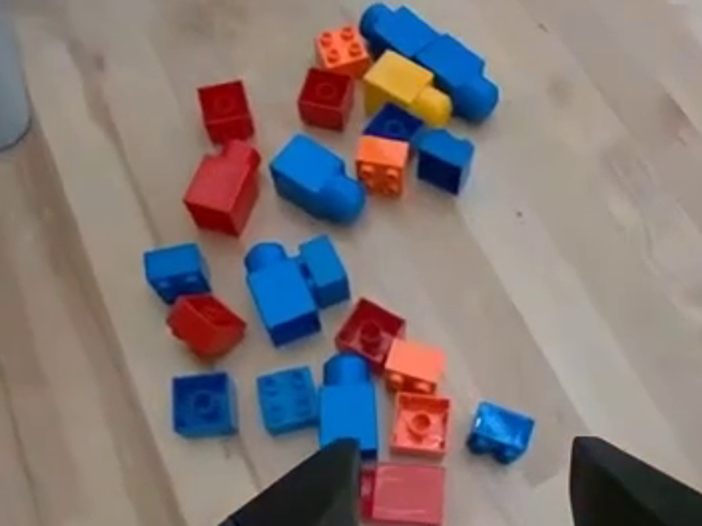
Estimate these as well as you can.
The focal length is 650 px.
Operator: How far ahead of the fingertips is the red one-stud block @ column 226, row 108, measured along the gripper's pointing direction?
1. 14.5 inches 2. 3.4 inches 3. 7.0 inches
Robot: 1.
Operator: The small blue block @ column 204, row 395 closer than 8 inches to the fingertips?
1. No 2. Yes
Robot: 1.
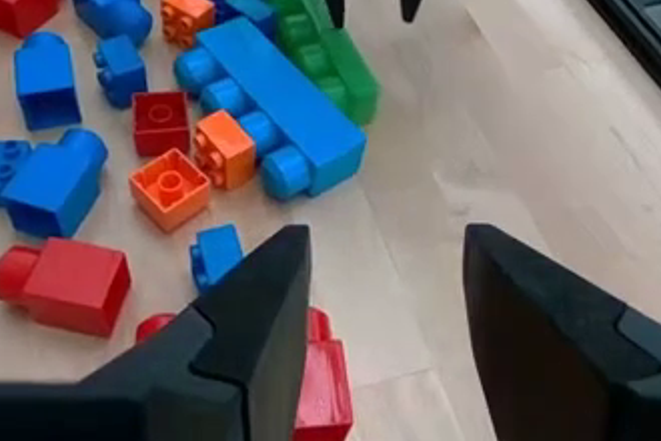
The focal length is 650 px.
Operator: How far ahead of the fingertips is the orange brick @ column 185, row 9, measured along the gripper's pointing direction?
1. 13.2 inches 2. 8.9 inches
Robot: 1.
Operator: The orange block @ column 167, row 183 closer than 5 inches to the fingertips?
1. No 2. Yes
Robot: 1.
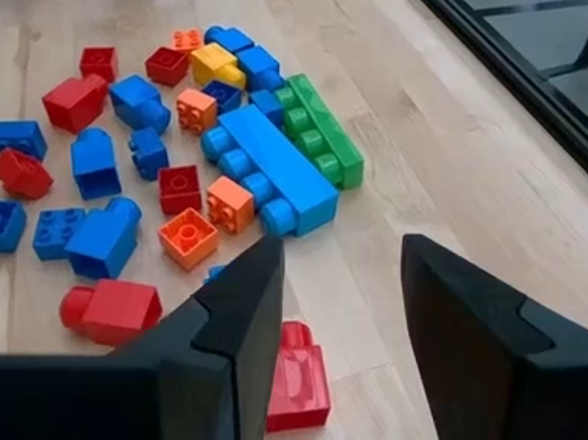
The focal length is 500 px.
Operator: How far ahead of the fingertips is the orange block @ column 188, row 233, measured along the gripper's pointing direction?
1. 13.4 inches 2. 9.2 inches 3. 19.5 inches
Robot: 2.
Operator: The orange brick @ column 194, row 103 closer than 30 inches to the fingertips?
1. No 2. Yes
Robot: 2.
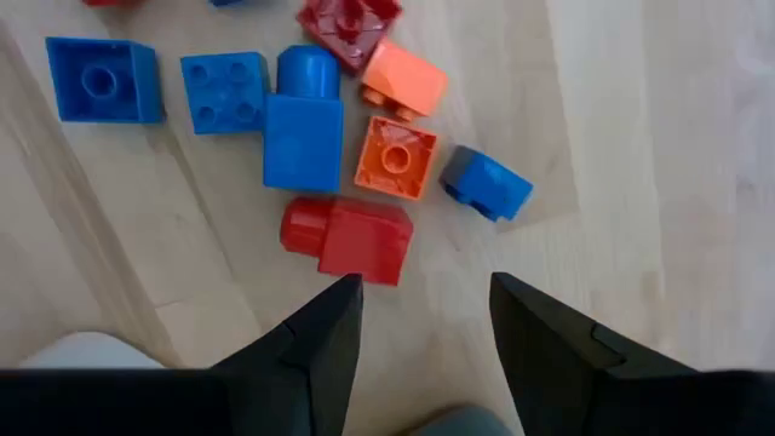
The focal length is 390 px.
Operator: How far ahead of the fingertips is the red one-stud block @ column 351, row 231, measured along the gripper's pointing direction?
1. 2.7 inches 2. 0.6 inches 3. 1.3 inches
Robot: 1.
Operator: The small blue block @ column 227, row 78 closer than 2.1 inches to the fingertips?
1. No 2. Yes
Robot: 1.
